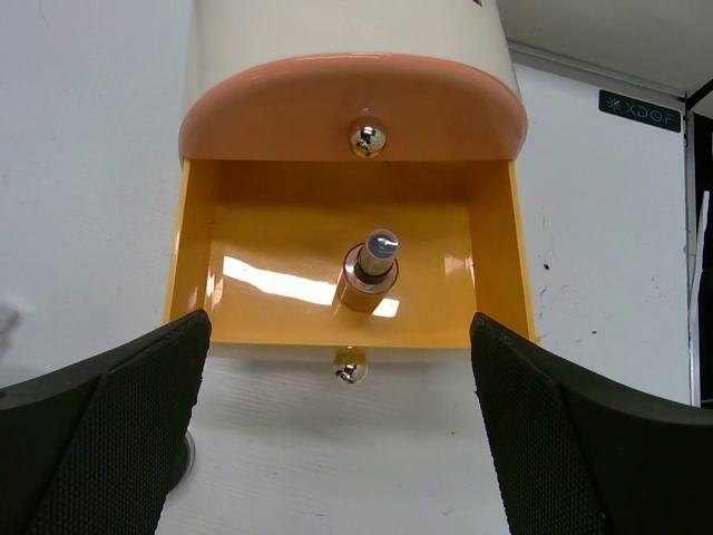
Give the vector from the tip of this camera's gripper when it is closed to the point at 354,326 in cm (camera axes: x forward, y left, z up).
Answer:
(17.5, -0.5, -2.2)

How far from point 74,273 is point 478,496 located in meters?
0.43

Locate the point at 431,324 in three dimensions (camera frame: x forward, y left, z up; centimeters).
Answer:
(33.1, -5.7, -3.8)

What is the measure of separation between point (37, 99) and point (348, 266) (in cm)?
41.4

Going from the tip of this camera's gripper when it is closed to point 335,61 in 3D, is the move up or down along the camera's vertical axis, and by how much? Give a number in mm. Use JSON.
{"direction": "up", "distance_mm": 118}

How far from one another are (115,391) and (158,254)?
1.188ft

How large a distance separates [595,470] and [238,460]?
0.36 metres

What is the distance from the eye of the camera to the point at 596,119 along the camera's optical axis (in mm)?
533

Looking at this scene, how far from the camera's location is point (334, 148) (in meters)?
0.26

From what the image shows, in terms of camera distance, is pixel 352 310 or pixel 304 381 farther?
pixel 304 381

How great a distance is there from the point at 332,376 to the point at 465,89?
275 millimetres

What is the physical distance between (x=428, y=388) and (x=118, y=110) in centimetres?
43.2

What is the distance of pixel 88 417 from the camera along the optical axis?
8.3 centimetres

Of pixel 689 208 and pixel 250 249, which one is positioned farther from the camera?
pixel 689 208

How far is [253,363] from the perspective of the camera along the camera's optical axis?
402mm

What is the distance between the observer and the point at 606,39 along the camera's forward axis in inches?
21.29

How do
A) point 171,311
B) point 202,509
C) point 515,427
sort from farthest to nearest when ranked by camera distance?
point 202,509, point 171,311, point 515,427

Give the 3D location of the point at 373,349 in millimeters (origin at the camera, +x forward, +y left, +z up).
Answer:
(267, -10, -46)

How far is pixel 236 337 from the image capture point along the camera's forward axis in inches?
12.27

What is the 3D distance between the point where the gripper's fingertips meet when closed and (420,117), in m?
0.15

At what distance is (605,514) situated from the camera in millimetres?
71

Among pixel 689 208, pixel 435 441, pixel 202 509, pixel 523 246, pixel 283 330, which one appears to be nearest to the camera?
pixel 523 246

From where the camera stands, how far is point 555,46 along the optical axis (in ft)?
1.85

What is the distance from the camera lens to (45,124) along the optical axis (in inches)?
17.64

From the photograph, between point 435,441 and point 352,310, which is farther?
point 435,441

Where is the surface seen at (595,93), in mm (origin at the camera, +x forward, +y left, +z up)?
(546, -302, 229)

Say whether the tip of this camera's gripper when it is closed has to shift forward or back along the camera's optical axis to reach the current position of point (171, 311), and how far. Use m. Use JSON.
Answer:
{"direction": "forward", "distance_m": 0.095}
